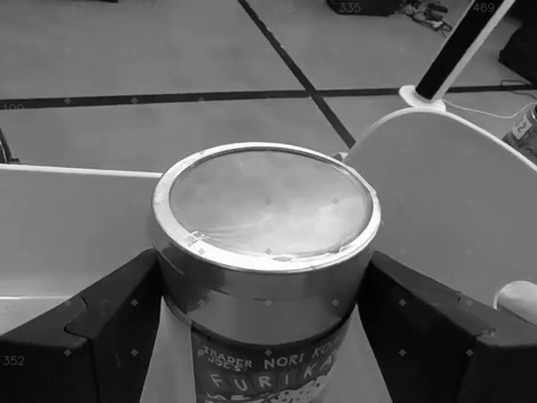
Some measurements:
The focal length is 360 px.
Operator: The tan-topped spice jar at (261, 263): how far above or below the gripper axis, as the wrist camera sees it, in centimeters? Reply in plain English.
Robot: Relative to where the jaws point in the wrist view, the tan-topped spice jar at (261, 263) is 1.7 cm up.
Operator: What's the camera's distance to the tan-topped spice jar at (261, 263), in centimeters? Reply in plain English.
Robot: Relative to the camera, the tan-topped spice jar at (261, 263) sits at a depth of 7.8 cm.
